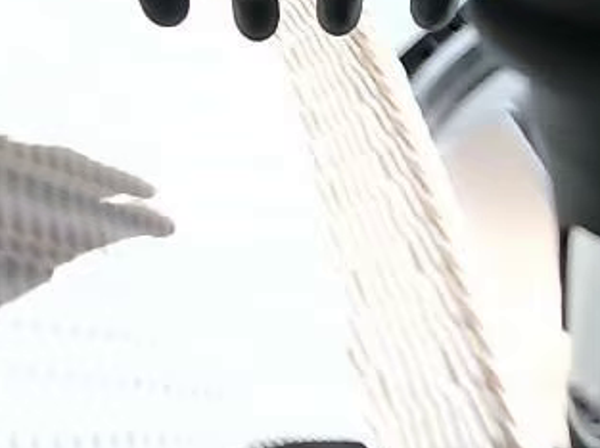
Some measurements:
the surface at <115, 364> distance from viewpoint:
18.0 centimetres.
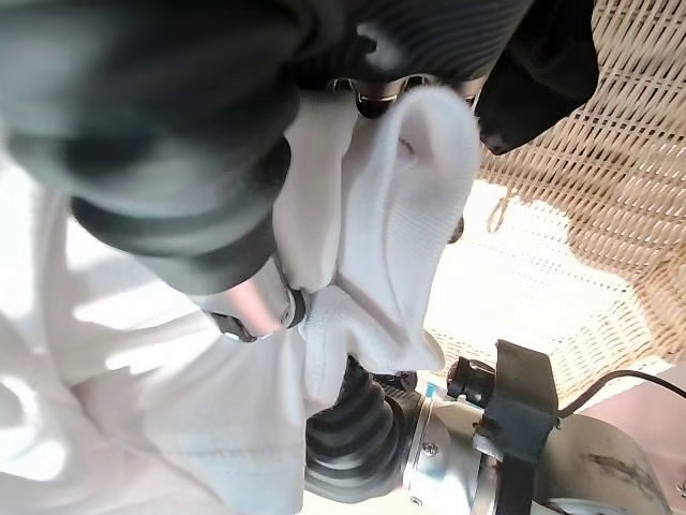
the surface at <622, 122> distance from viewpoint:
23.6 centimetres.
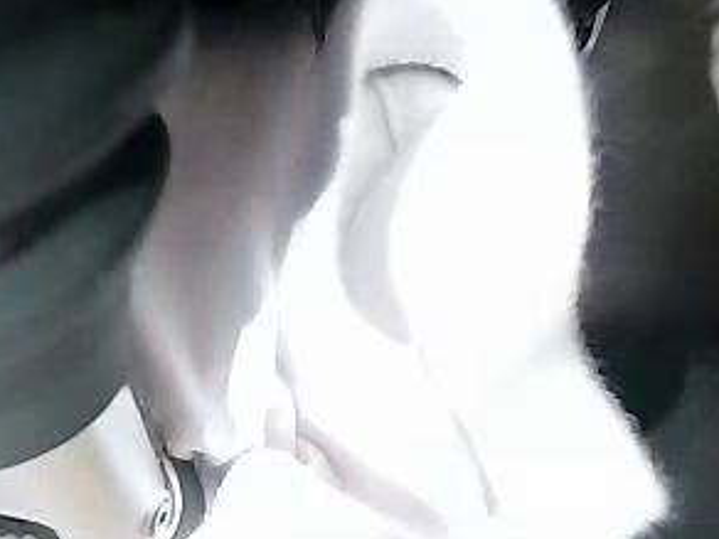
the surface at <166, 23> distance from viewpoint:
6.2 centimetres.
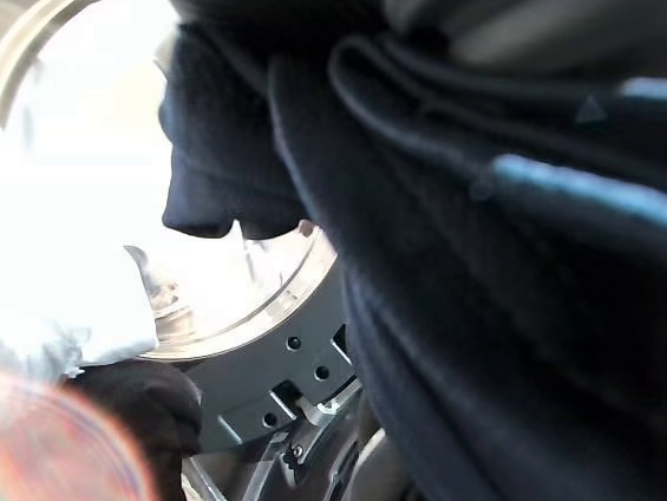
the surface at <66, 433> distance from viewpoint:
13.0 centimetres.
